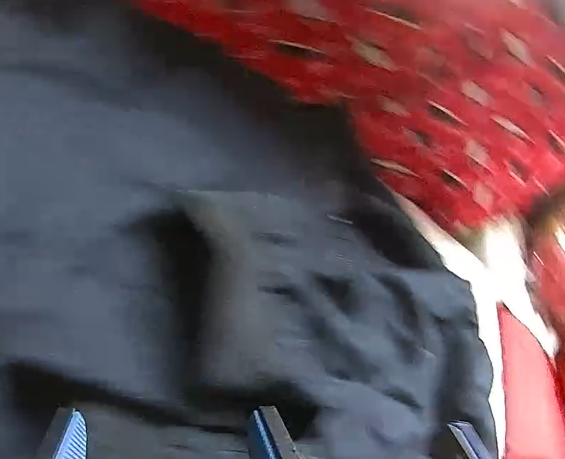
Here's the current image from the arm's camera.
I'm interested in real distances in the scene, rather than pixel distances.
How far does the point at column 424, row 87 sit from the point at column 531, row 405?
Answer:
58.5cm
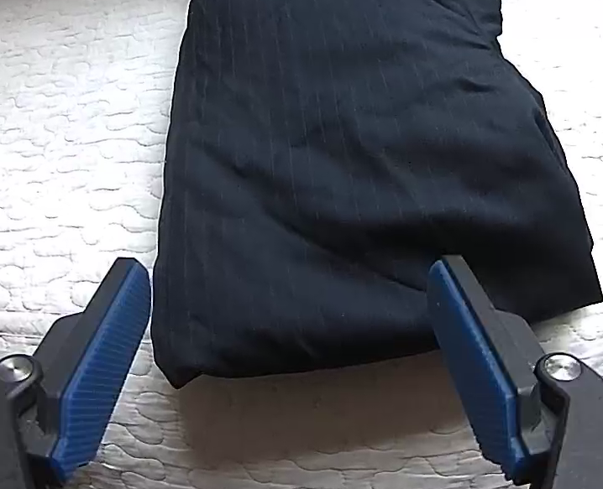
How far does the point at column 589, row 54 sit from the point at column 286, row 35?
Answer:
25.2cm
